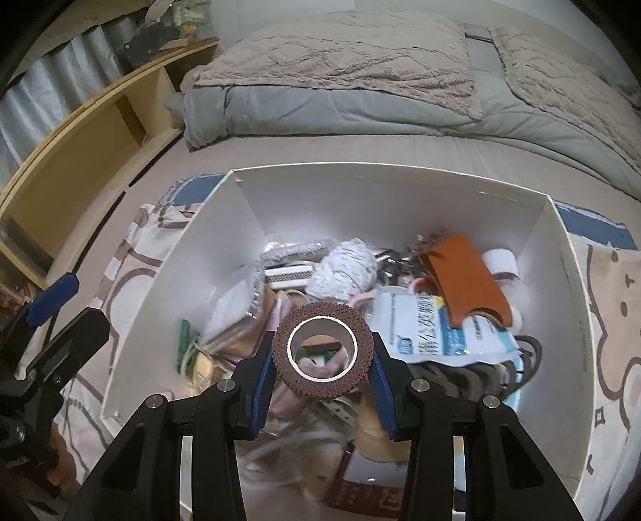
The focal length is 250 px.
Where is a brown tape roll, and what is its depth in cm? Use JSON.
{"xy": [341, 322], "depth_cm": 10.6}
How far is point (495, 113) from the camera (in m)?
0.352
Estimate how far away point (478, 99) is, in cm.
35.1
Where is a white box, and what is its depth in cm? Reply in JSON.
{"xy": [386, 205], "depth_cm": 21.3}
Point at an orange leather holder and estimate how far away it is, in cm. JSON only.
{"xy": [470, 290], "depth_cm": 15.1}
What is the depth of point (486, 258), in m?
0.208
